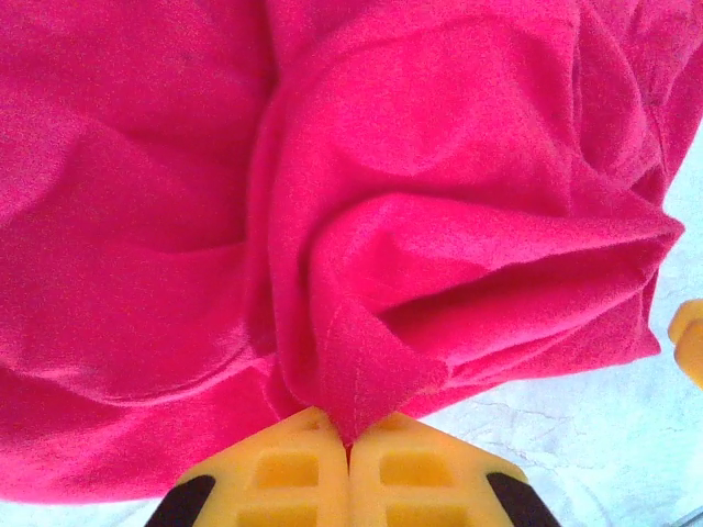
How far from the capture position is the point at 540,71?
14.0 cm

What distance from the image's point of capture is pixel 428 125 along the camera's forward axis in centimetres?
12.2

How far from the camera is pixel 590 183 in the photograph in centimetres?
16.0

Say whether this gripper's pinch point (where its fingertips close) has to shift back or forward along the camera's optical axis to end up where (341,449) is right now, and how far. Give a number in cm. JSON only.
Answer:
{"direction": "back", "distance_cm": 2.2}

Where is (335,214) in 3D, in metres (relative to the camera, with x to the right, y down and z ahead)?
(-0.003, -0.014, 0.116)

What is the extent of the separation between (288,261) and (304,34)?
62mm

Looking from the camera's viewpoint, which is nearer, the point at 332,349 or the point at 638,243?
the point at 332,349

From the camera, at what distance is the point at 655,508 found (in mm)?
397

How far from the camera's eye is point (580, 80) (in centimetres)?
17.5

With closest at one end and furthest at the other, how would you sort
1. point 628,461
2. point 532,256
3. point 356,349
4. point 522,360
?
point 356,349 → point 532,256 → point 522,360 → point 628,461

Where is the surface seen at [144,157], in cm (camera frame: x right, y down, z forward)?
(-5.5, -3.0, 11.8)

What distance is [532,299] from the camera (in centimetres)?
15.0

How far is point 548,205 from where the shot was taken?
14.7 centimetres

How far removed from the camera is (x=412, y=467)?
7.1cm

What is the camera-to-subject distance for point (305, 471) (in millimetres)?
71

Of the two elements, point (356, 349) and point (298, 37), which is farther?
point (298, 37)

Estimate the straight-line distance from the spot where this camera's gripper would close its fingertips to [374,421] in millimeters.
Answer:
15

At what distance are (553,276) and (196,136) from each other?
13.0cm

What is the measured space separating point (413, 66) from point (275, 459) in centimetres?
10.4

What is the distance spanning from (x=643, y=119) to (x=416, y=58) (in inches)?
5.16

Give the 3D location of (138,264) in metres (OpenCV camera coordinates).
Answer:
(-0.058, 0.000, 0.122)

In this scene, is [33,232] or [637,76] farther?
[637,76]

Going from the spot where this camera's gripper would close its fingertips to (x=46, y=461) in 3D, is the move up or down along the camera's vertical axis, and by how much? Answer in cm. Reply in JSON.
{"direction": "down", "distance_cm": 2.1}

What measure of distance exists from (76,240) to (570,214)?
15.9 cm

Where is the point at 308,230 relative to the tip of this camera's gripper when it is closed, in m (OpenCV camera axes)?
(-0.011, -0.044, 0.021)

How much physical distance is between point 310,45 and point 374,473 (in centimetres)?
10.6

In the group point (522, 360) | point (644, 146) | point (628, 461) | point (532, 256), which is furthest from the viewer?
point (628, 461)
